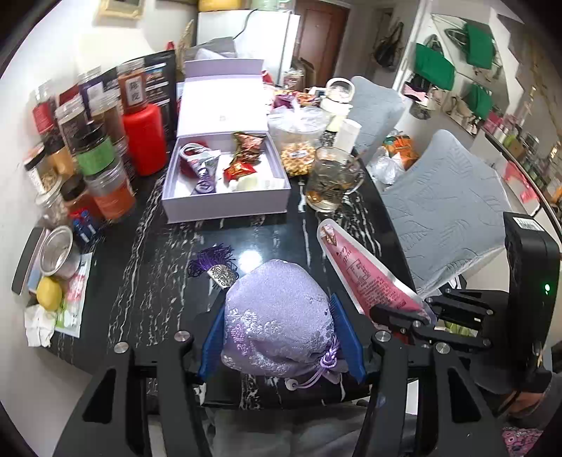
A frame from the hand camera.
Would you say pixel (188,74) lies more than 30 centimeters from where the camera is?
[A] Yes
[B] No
A
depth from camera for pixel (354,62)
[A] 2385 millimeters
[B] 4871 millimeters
A
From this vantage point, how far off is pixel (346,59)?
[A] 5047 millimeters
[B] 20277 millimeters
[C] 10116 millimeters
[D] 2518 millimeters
D
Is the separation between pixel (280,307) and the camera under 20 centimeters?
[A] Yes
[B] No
A
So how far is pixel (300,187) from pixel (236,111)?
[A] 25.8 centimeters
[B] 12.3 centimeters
A
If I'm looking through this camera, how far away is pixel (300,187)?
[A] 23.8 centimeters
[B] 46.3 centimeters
B
